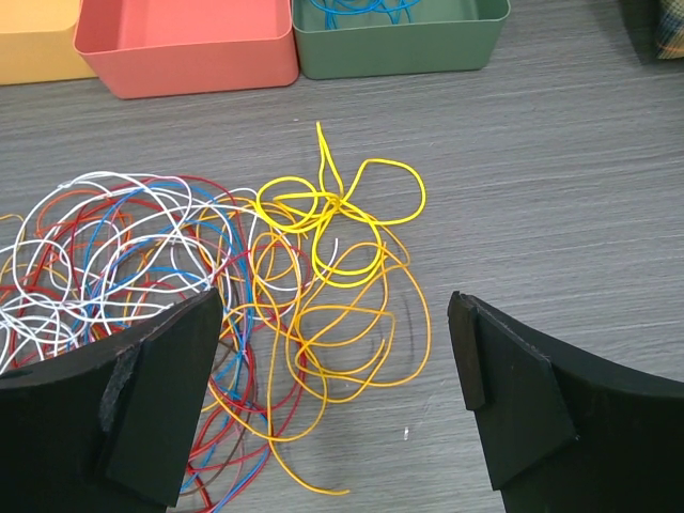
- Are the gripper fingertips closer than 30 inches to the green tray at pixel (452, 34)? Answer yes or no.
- yes
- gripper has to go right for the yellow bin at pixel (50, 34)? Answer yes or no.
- no
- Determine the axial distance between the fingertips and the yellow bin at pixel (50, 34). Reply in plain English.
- The forward distance from the fingertips along the gripper's pointing direction to the yellow bin at pixel (50, 34) is 11.3 inches.
